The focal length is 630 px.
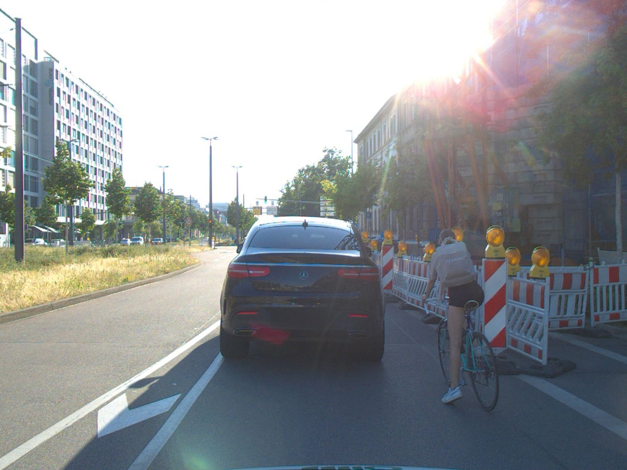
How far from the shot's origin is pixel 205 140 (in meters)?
74.4

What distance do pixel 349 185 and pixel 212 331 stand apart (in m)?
34.3

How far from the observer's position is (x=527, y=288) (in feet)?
26.0

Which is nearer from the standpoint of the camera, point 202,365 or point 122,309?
point 202,365

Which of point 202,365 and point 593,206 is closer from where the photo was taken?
point 202,365

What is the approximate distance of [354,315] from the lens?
703 centimetres

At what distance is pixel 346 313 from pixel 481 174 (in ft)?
30.7

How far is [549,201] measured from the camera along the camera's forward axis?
1604 cm

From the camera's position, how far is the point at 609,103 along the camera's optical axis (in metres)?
11.2

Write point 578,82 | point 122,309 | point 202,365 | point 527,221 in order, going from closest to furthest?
1. point 202,365
2. point 578,82
3. point 122,309
4. point 527,221

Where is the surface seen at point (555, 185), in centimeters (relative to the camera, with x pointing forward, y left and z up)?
(1596, -611, 120)

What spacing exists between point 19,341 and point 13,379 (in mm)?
2483

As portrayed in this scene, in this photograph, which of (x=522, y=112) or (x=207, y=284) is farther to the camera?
(x=207, y=284)

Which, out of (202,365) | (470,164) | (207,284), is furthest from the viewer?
(207,284)

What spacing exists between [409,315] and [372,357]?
190 inches

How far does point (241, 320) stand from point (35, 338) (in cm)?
384

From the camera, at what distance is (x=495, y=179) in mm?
17036

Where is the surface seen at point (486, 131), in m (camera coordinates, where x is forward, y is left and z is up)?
(17.11, -4.68, 2.67)

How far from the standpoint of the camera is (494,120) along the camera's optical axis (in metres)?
17.1

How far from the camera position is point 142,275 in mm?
20548

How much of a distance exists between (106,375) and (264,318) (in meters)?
1.80

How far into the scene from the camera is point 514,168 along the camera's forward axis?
16791mm

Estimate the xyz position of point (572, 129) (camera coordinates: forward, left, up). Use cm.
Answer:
(1173, -483, 186)
